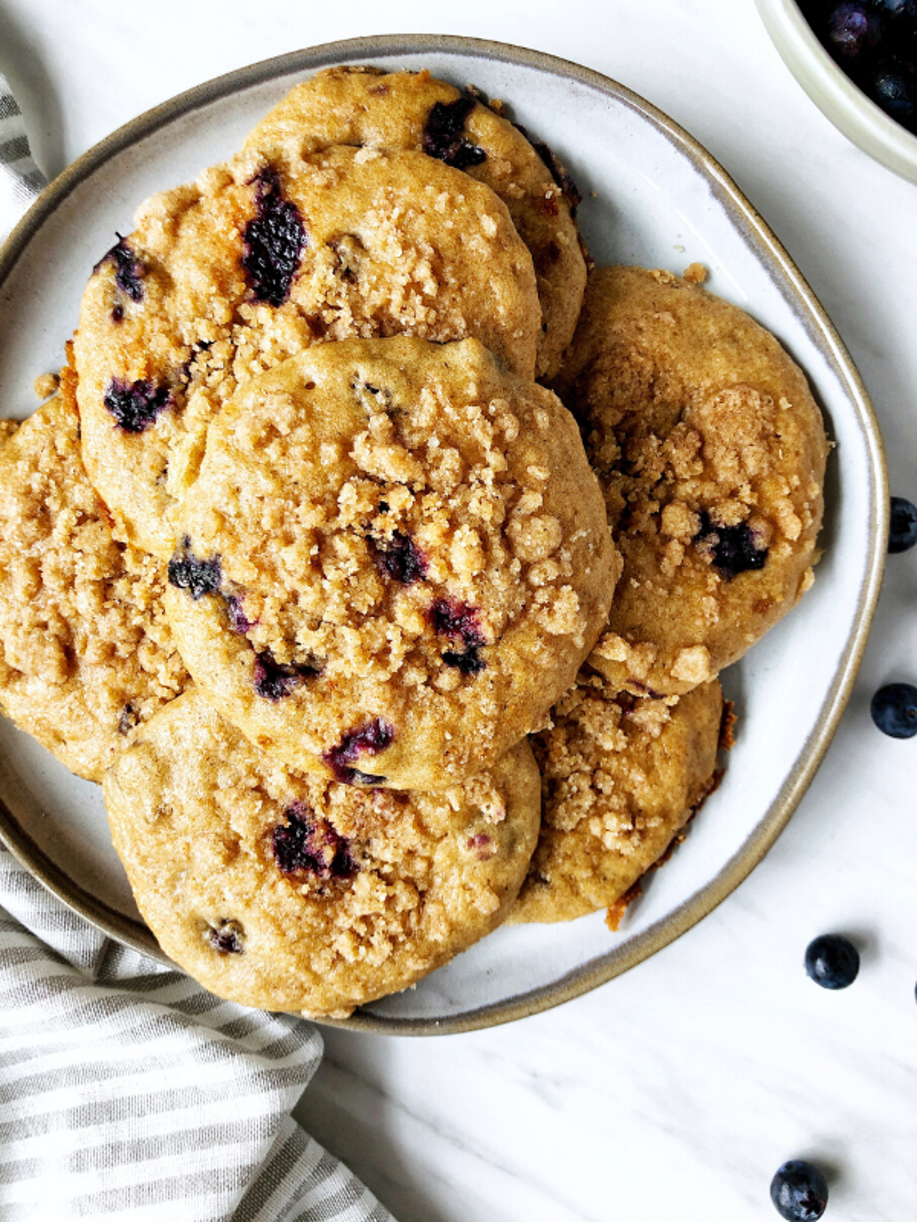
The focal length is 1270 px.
Operator: How long is the baked cookie with streusel at (x=278, y=300)?
Robot: about 11.0 centimetres
Operator: So how far away from us is the baked cookie with streusel at (x=278, y=300) in this picture?
Robot: about 30.3 centimetres
